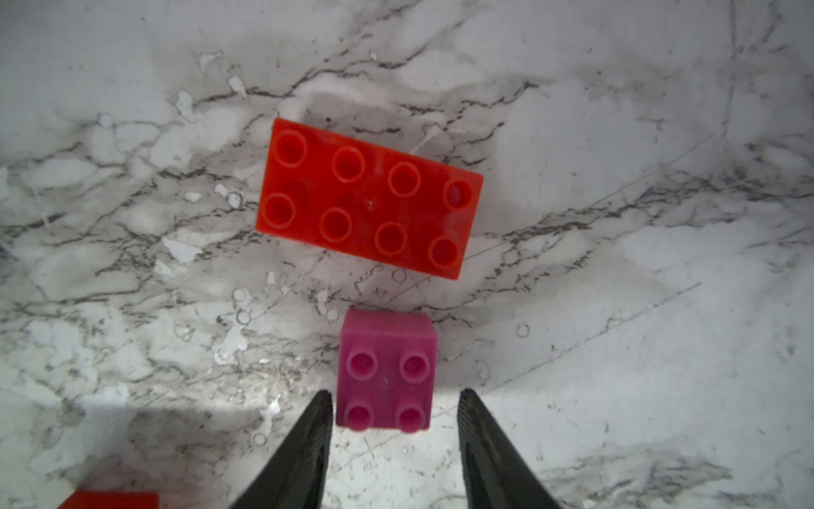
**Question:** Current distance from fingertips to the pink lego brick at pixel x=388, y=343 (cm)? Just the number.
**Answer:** 2.3

